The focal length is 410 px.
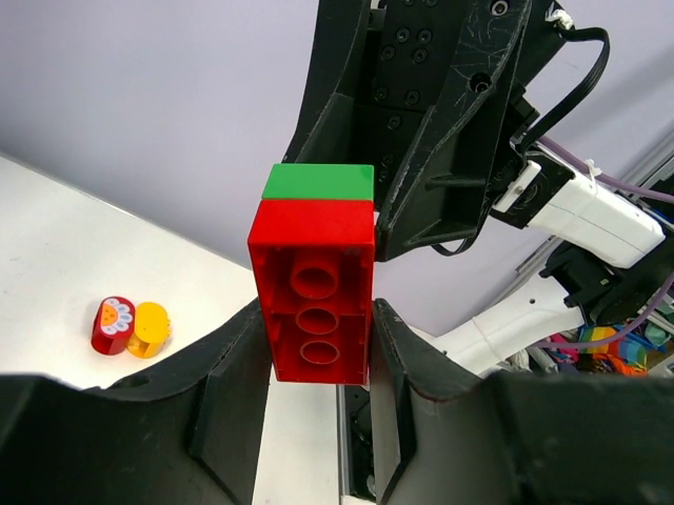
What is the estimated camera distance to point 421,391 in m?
0.065

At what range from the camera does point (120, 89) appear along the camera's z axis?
0.602 m

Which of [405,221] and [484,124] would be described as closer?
[405,221]

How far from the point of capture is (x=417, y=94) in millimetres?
177

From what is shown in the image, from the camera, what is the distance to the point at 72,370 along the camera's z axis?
16.86 inches

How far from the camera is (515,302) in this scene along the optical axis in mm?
483

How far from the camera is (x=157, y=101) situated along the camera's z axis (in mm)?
614

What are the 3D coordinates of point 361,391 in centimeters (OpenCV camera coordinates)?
(4.4, 20.3, 62.6)

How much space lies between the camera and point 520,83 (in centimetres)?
24.2

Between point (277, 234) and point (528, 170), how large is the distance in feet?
0.738

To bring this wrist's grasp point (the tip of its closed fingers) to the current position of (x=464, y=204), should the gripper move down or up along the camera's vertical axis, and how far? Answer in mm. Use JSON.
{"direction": "up", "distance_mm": 40}

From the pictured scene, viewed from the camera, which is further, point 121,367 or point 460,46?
point 121,367

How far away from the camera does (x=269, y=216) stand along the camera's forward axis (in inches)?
4.13

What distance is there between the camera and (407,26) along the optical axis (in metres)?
0.176

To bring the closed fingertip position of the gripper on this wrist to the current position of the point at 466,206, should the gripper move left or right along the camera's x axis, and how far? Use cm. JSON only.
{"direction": "right", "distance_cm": 6.3}

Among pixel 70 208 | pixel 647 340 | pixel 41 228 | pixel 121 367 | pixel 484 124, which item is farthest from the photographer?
pixel 647 340

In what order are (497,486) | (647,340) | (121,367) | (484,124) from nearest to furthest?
(497,486) < (484,124) < (121,367) < (647,340)

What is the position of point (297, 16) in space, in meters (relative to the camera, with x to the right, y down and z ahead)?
(-0.048, -0.331, 0.556)

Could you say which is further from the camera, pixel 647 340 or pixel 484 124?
pixel 647 340

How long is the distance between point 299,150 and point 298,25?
504mm

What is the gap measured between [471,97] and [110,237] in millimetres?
587

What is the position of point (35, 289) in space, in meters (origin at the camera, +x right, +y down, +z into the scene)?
(-0.345, 0.036, 0.472)

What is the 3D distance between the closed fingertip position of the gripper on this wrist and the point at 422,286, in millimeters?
720

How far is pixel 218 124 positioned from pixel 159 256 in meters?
0.222

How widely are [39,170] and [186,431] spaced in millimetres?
777

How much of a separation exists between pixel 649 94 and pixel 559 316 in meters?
0.406

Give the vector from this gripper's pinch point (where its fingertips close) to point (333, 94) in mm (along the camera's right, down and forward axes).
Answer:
(6, -81, 10)
